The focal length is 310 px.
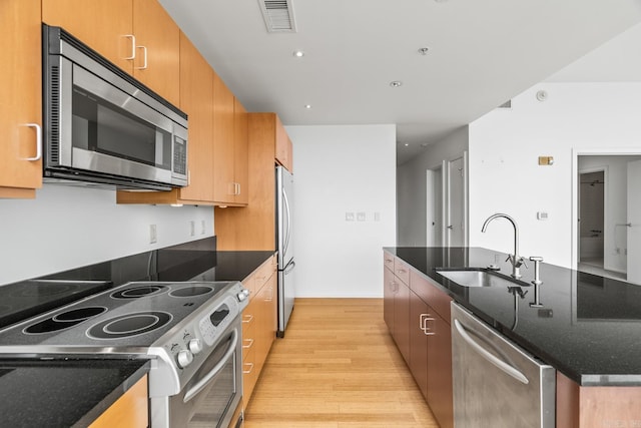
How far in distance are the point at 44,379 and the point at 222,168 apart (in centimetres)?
173

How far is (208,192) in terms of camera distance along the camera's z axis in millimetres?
2023

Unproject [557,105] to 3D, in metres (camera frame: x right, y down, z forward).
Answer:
(3.30, -1.50, 4.27)

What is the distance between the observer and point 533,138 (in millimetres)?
4297

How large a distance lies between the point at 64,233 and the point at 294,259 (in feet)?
9.99

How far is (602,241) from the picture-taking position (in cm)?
749

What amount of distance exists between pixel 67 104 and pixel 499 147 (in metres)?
4.75

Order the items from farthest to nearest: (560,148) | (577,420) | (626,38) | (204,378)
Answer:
(560,148)
(626,38)
(204,378)
(577,420)

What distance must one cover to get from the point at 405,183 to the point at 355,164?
4.38 meters

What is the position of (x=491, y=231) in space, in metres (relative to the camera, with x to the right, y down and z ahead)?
(2.41, 0.24, 4.34)

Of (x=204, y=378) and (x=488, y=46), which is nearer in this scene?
(x=204, y=378)

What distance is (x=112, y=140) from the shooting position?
1.10 meters

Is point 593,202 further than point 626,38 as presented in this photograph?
Yes

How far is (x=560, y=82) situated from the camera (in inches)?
167

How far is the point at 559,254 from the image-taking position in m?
4.30

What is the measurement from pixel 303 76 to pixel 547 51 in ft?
6.37

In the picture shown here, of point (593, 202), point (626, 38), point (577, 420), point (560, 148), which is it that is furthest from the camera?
point (593, 202)

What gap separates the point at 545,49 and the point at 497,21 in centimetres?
67

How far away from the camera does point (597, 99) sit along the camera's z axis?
4.24 m

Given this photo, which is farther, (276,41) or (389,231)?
(389,231)

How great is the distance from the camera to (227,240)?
3082mm

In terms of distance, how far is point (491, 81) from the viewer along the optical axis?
2.92 m

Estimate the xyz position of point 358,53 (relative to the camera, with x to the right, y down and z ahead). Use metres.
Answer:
(0.29, -1.24, 2.38)
